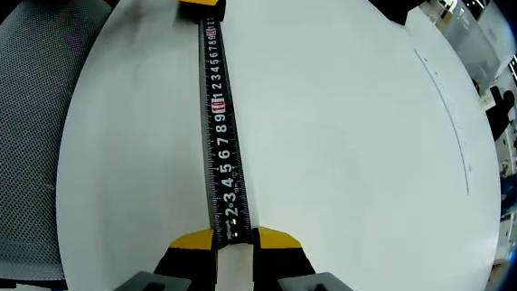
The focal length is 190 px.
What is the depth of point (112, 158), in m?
0.14
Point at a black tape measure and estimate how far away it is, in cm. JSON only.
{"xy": [224, 169], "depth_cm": 12.0}
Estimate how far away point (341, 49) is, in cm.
19.3
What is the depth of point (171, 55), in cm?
18.5
